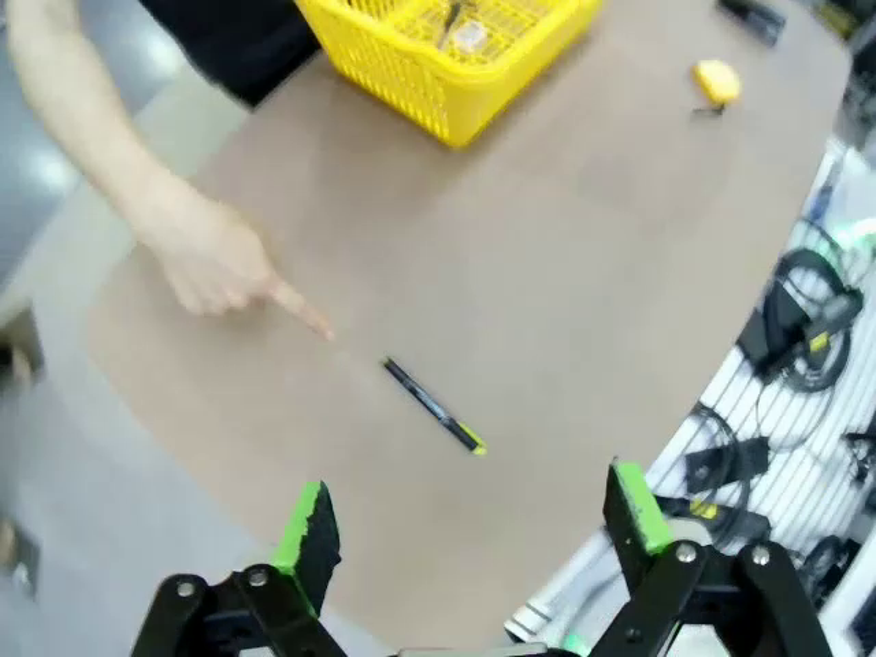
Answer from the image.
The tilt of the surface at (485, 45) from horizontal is 2°.
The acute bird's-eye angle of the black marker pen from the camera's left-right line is 44°.
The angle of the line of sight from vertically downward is 7°.
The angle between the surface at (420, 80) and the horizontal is 81°.
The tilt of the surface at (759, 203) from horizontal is 0°.
